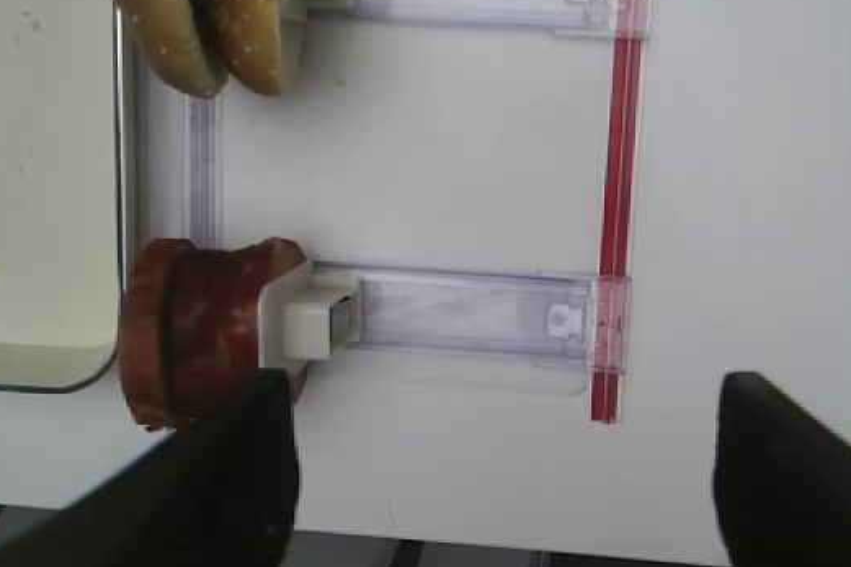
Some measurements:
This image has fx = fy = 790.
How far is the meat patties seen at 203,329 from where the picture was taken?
About 26.5 centimetres.
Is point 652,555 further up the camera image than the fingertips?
No.
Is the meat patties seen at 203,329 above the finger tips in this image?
Yes.
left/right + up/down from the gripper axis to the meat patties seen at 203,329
10.0 centimetres to the left, then 5.9 centimetres down.
